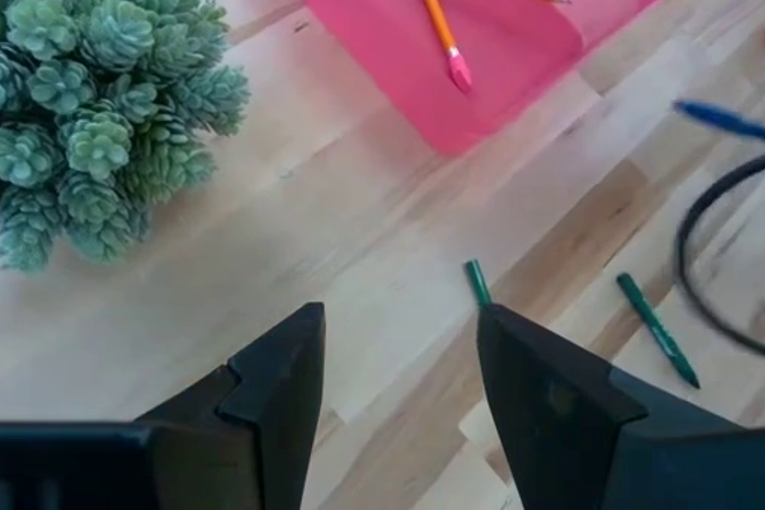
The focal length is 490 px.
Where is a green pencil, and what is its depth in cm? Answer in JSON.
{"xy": [625, 281], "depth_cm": 32.9}
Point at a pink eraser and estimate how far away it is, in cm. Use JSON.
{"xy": [457, 62], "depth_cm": 33.7}
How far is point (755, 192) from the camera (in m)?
0.378
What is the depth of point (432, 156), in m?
0.324
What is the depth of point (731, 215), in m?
0.367
